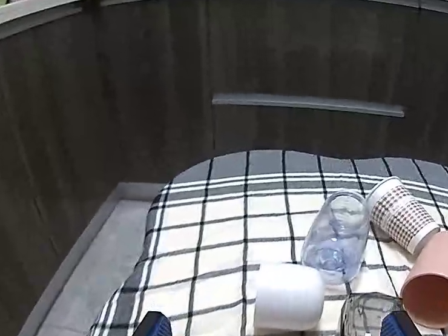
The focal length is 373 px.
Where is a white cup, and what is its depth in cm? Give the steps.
Location: (288, 299)
Endpoints: (288, 333), (291, 263)
Size in pixels = sqrt((291 - 288)**2 + (333 - 263)**2) = 70 px
Real size ~ 6.8 cm
Depth = focal length * real size / size in pixels = 373 * 6.8 / 70 = 36.2 cm
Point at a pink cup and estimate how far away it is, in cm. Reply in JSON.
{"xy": [438, 289], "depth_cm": 37.3}
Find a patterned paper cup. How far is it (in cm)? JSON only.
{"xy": [399, 215], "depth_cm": 45.5}
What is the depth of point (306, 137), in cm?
114.5
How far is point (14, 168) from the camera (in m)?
0.726
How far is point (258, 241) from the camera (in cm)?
48.4
